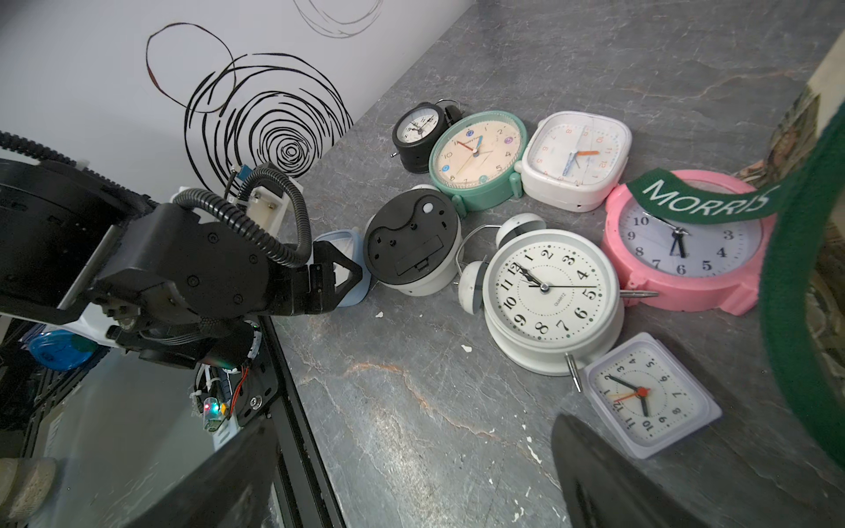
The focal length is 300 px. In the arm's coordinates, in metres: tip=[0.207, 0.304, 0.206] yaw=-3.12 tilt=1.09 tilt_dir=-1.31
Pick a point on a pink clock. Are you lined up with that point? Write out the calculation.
Pink clock: pixel (699, 262)
Going straight down, the gripper lands at: (513, 455)
Error right in the image ≈ 0.165 m
Error up in the image ≈ 0.116 m
Image right, in the arm's axes = (cos(yaw), sin(yaw)) = (cos(-3.12), sin(-3.12)) = (-1.000, -0.022)
Image up, in the arm's axes = (-sin(yaw), cos(yaw)) = (0.022, -1.000)
Move = error right × image right + error up × image up = 0.165 × (-1.000, -0.022) + 0.116 × (0.022, -1.000) = (-0.162, -0.120) m
Goal = tip + move = (0.207, 0.304) + (-0.162, -0.120) = (0.045, 0.184) m
Length of the move = √((-0.162)² + (-0.120)²) = 0.202 m
Lined up (within 0.02 m)? 0.202 ≥ 0.02, so no
